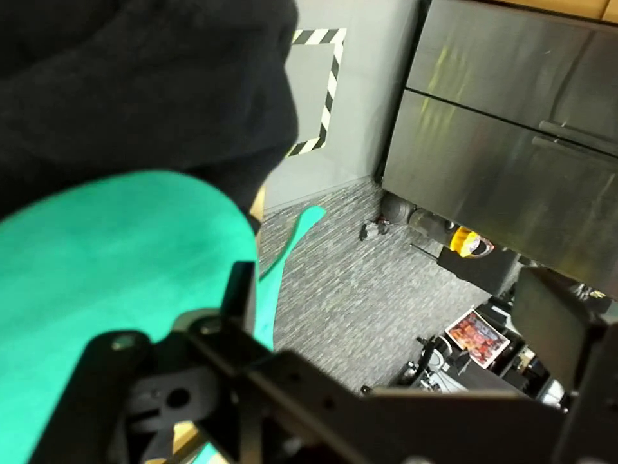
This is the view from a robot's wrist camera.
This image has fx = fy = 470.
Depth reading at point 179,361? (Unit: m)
0.11

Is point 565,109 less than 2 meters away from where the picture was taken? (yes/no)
Yes

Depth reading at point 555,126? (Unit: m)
1.51

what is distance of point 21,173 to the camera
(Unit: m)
0.12

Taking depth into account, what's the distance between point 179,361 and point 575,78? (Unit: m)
1.64

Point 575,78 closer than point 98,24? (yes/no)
No

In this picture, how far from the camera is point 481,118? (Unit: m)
1.66

